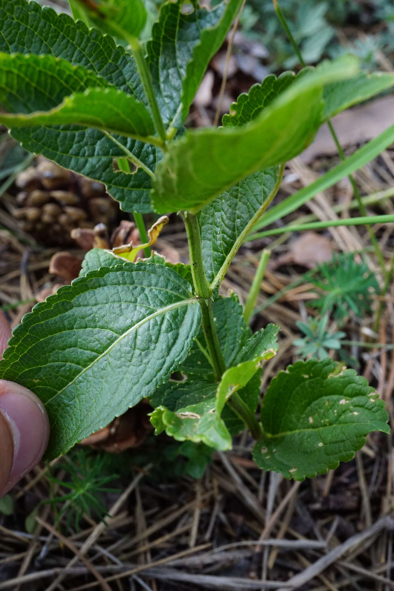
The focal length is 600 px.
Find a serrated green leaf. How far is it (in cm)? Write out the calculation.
Position in the image: (245, 192)
Edges: (213, 282), (273, 75)
Size in the image = √((273 - 213)² + (282 - 75)²) = 216 px
Real size ≈ 6.4 cm
Distance = focal length × real size / size in the image = 600 × 6.4 / 216 = 17.8 cm
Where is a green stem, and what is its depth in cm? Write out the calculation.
Position in the image: (210, 321)
Edges: (182, 213), (256, 438)
Size in the image = √((256 - 182)² + (438 - 213)²) = 237 px
Real size ≈ 6.9 cm
Distance = focal length × real size / size in the image = 600 × 6.9 / 237 = 17.5 cm
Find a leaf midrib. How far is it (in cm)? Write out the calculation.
Position in the image: (120, 338)
Edges: (45, 403), (195, 298)
Size in the image = √((195 - 45)² + (403 - 298)²) = 183 px
Real size ≈ 5.1 cm
Distance = focal length × real size / size in the image = 600 × 5.1 / 183 = 16.7 cm
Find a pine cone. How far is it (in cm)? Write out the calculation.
Position in the image: (60, 203)
Edges: (16, 194), (117, 214)
Size in the image = √((117 - 16)² + (214 - 194)²) = 103 px
Real size ≈ 5.5 cm
Distance = focal length × real size / size in the image = 600 × 5.5 / 103 = 32.0 cm
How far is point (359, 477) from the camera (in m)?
0.26
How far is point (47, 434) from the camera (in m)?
0.18
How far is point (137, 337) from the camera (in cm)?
16.7
